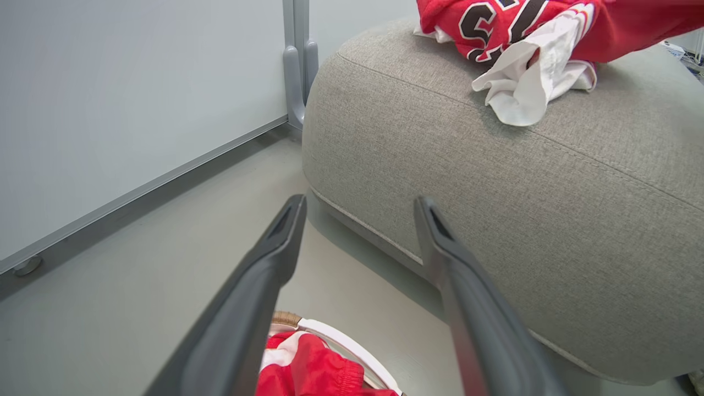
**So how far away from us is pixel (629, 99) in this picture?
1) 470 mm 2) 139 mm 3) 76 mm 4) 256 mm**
4) 256 mm

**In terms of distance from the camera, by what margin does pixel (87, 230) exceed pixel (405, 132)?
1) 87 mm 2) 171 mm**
2) 171 mm

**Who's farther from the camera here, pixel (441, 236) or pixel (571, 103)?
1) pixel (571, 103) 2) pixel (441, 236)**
1) pixel (571, 103)

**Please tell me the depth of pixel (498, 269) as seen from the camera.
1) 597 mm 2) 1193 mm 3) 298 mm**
3) 298 mm

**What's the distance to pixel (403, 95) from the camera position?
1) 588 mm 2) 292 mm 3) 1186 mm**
2) 292 mm

